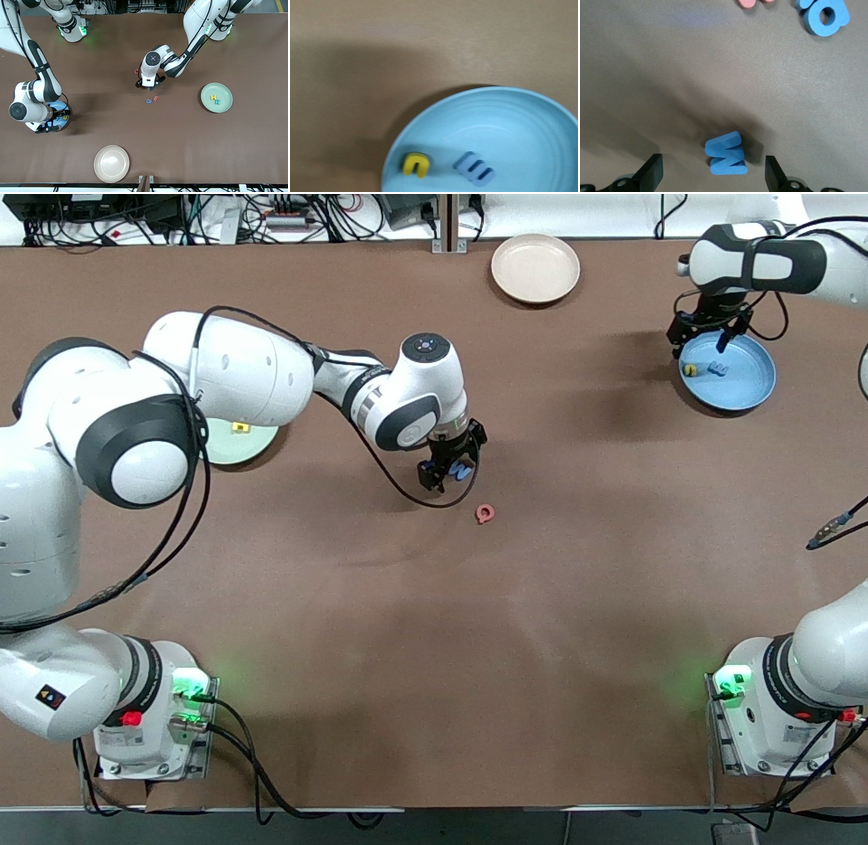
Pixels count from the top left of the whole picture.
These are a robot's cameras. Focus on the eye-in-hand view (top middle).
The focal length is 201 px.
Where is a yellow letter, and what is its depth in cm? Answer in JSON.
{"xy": [415, 157], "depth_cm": 19.4}
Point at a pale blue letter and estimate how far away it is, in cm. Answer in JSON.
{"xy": [474, 170], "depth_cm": 19.9}
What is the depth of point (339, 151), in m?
0.204
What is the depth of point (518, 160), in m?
0.202
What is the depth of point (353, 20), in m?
0.169
